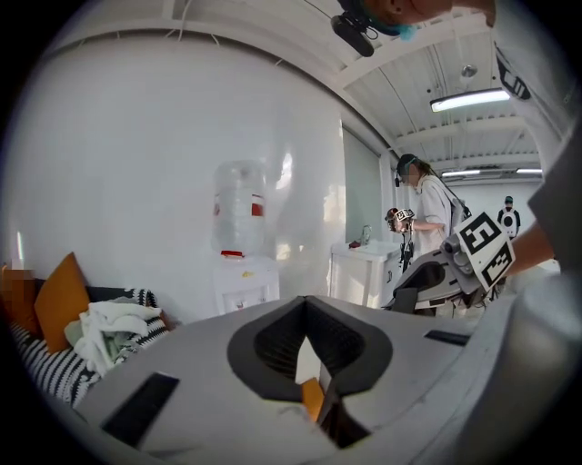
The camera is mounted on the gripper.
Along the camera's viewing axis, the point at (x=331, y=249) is 122.0 centimetres out.
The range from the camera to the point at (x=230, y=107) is 65.8 centimetres.
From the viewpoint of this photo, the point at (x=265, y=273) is 58.4 centimetres away.
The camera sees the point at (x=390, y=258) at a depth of 105.7 centimetres.
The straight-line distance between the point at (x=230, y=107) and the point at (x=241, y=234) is 83.0 centimetres.
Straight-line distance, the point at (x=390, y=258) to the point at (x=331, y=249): 54.1 centimetres.
